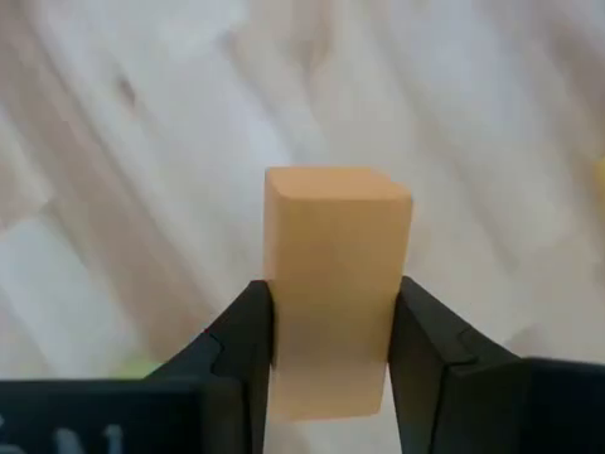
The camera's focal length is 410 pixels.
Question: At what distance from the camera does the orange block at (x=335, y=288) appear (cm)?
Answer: 9.3

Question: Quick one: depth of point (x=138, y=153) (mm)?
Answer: 203

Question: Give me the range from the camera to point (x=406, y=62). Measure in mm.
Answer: 227

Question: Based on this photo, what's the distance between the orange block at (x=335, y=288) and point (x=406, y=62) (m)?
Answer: 0.176

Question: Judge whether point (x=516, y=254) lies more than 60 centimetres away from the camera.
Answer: no

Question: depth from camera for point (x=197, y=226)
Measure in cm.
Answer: 20.6

